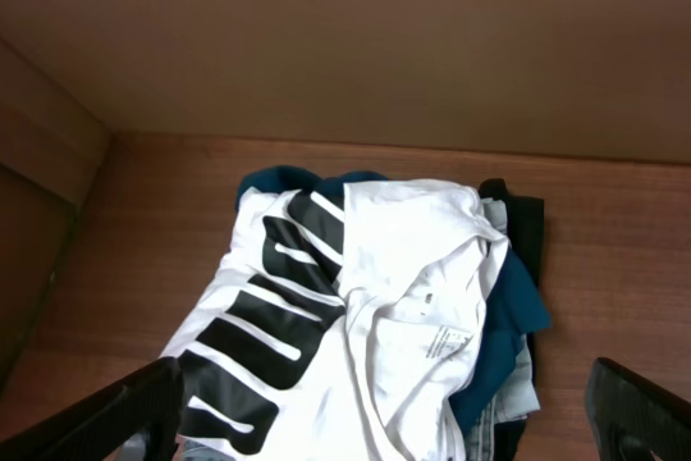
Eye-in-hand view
Is the cloth at pixel (324, 345) at a distance of less than 7 centimeters from the tips of the gripper fingers?
Answer: Nope
